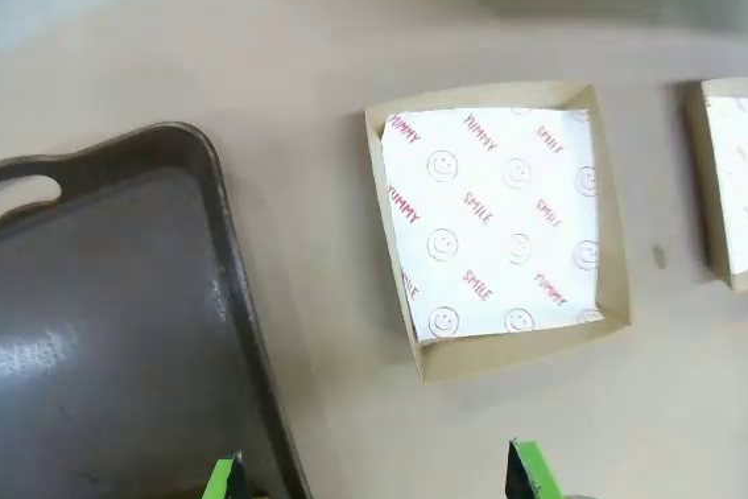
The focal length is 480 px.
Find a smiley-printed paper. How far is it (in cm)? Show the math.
Pixel: (492, 185)
Endpoints: (483, 109), (508, 332)
Span in pixels = √((508 - 483)² + (332 - 109)²) = 224 px
Real span ≈ 13.1 cm
Distance from the camera = focal length · real span / span in pixels = 480 · 13.1 / 224 = 28.1 cm
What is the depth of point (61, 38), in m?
0.21
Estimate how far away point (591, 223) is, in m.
0.27
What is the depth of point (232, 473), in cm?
12.0
